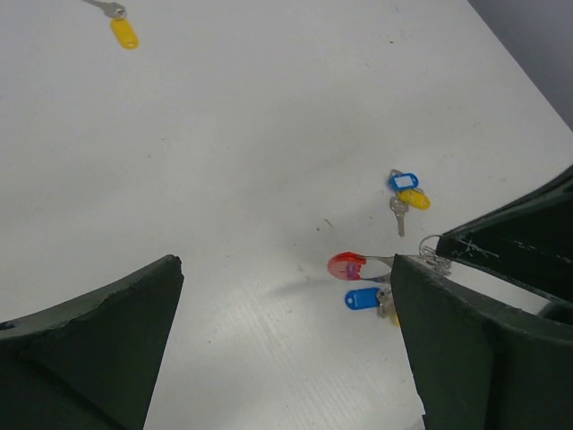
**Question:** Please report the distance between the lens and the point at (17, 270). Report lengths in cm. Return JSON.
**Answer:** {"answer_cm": 32.8}

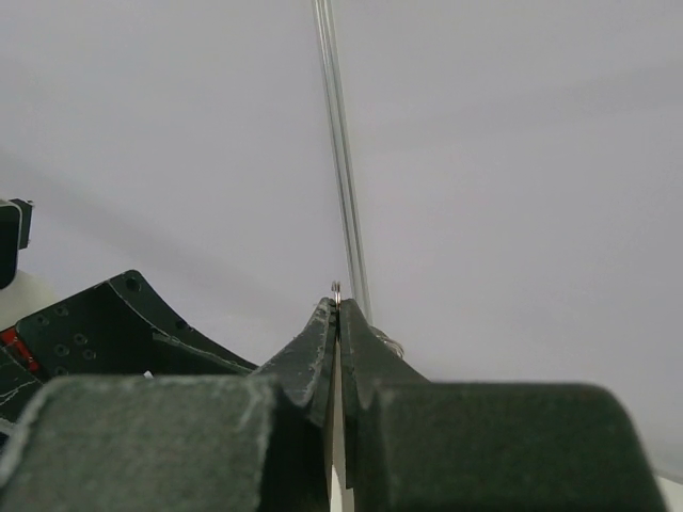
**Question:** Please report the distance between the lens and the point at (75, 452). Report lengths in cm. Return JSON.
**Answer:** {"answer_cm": 3.1}

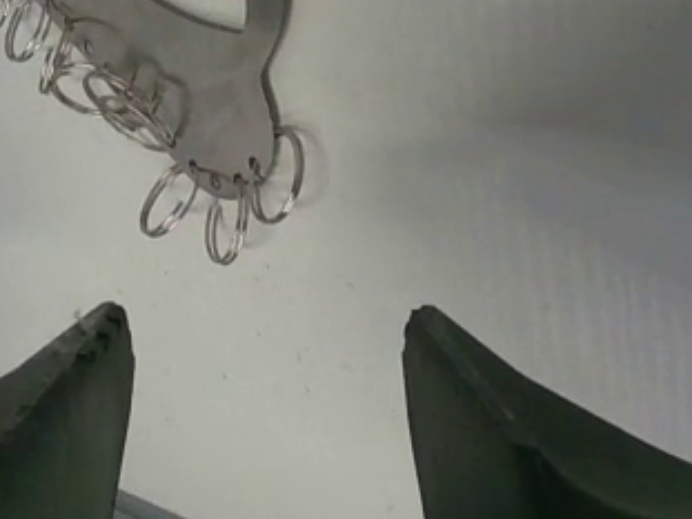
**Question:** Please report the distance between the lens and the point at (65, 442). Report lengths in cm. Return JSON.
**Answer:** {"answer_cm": 10.3}

